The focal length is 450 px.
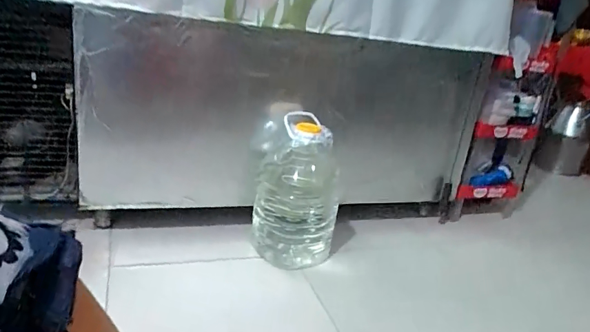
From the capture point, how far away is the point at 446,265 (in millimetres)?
1966

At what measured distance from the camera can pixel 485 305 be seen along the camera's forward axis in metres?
1.949

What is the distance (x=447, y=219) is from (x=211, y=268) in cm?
115.6

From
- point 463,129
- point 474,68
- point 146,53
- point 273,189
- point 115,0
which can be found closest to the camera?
point 115,0

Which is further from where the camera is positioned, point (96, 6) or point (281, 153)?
point (281, 153)

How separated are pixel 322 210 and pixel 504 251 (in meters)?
0.994

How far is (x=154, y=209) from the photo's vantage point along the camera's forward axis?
1617 mm

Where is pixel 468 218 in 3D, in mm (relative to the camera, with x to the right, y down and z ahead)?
(835, 251, 2145)

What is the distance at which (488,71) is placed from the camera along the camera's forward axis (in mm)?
1753

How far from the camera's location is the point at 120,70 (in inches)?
56.69

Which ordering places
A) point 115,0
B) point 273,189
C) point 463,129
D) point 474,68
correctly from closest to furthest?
point 115,0
point 273,189
point 474,68
point 463,129

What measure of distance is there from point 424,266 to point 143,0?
1.526m

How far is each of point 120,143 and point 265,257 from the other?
635 millimetres

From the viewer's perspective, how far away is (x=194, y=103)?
1.530 meters

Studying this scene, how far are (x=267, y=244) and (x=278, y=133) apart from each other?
38.5 centimetres

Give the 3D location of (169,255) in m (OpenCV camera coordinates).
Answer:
(-0.458, 0.329, 1.629)

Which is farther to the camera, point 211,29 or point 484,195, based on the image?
point 484,195

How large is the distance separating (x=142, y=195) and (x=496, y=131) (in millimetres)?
1518

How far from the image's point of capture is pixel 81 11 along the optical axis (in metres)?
1.299

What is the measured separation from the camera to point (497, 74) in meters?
1.795

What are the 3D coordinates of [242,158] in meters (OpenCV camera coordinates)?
(-0.187, -0.029, 1.602)

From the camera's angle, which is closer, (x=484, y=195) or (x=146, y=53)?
(x=146, y=53)

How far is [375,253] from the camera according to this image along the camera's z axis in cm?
190.7
